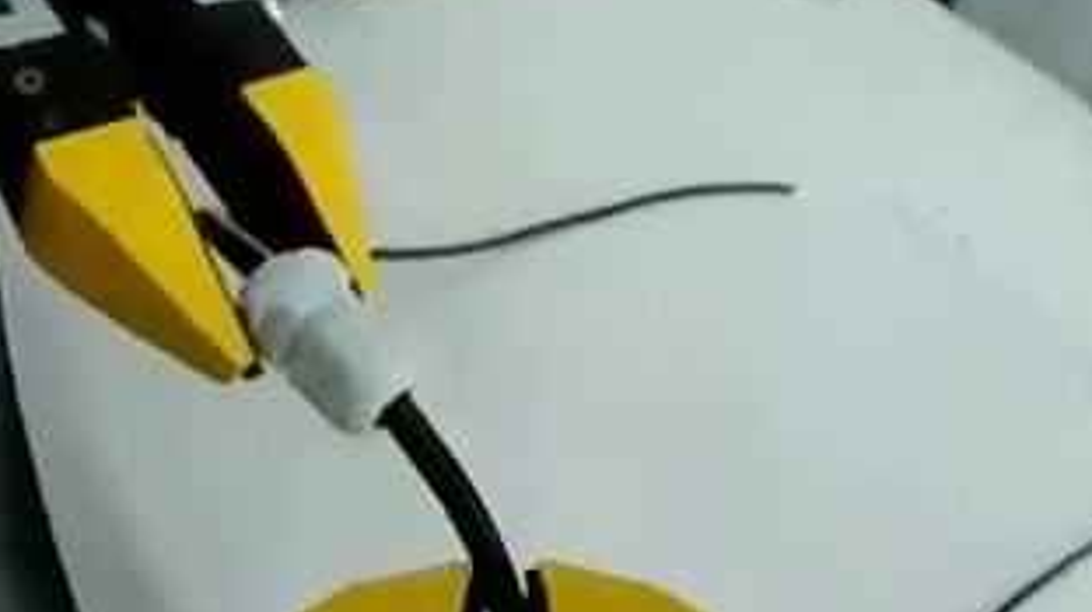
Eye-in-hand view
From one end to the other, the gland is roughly 3.3 centimetres.
